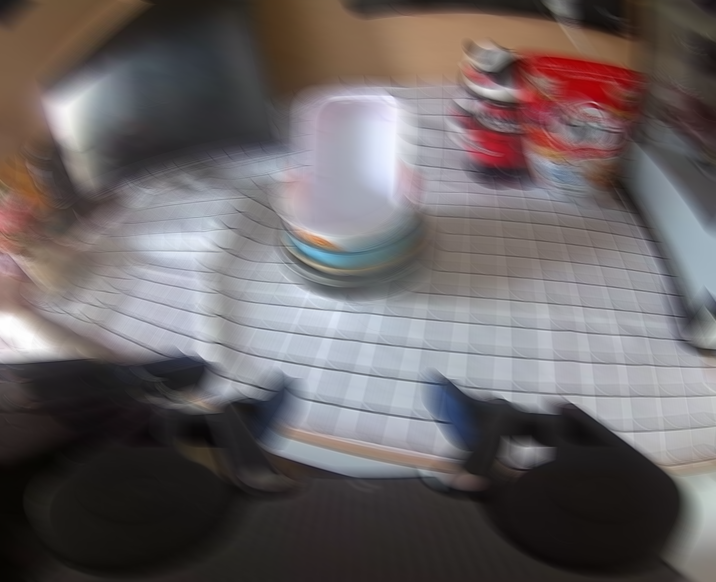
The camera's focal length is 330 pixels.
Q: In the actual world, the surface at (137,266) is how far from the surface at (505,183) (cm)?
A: 70.5 centimetres
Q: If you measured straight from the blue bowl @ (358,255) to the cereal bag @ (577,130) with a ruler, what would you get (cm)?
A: 40.8 centimetres
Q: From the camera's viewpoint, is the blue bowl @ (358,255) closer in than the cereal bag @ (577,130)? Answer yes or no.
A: Yes
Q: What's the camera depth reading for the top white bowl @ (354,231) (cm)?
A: 31.2 centimetres
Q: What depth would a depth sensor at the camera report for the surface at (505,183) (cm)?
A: 53.0 centimetres
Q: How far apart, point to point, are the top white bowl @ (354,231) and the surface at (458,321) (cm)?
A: 15.3 centimetres
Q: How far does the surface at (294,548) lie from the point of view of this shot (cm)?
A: 3.9 centimetres
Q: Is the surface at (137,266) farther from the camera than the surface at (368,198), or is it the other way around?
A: The surface at (137,266)
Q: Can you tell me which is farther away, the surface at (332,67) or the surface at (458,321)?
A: The surface at (332,67)
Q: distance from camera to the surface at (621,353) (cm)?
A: 29.4 centimetres
